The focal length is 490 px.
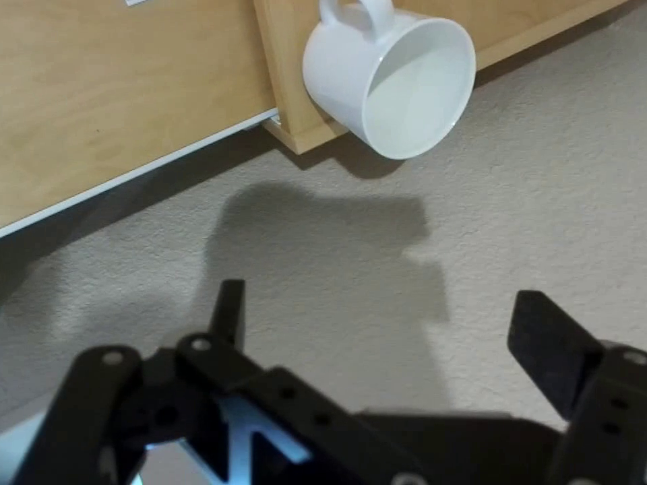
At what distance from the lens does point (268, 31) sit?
354 millimetres

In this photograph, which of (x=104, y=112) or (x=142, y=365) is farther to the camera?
(x=104, y=112)

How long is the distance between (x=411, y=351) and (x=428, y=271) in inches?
3.43

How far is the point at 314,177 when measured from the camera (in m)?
0.573

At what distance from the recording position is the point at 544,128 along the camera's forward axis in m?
0.587

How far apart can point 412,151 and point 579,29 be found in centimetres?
54.2

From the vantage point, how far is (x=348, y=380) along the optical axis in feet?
1.302

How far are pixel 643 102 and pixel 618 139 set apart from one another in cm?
8.1

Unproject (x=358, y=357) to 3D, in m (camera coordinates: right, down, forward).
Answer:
(0.028, 0.095, 0.410)

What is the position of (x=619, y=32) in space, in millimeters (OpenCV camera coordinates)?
(410, -292, 714)

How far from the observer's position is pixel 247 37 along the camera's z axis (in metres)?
0.380

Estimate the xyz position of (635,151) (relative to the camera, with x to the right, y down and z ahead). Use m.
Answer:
(0.328, -0.097, 0.544)

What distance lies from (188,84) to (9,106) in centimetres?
12.4

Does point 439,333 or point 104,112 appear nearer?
point 104,112

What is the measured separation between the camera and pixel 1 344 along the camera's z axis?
0.459 m

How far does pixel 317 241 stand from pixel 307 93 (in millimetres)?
162

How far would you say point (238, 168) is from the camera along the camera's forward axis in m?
0.601

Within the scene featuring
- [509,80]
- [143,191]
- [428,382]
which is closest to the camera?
[428,382]

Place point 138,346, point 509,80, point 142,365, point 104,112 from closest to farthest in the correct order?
1. point 142,365
2. point 104,112
3. point 138,346
4. point 509,80

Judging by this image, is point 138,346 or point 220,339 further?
point 138,346

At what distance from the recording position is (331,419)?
8.5cm

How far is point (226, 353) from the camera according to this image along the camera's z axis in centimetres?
11.0

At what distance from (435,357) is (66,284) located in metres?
0.376
